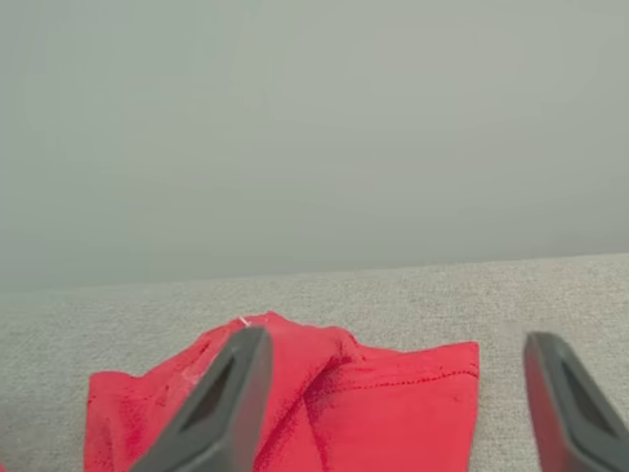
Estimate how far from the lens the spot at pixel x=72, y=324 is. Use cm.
40.7 cm
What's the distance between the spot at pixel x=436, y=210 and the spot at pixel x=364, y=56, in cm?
16.4 cm
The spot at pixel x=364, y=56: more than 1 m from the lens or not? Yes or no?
No
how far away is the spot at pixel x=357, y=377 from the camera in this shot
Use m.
0.289 m
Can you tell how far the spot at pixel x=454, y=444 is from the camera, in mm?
242 mm
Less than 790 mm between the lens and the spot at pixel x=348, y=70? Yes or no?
Yes
